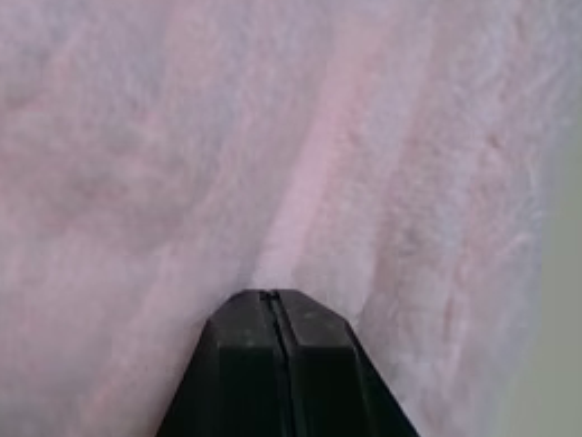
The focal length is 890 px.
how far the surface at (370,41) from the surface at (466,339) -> 75 mm.
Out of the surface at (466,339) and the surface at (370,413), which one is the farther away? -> The surface at (466,339).
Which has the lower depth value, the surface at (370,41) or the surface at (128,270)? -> The surface at (128,270).
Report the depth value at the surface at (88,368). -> 146 mm.
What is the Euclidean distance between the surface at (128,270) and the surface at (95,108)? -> 32 mm.
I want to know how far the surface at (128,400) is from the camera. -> 146 mm.
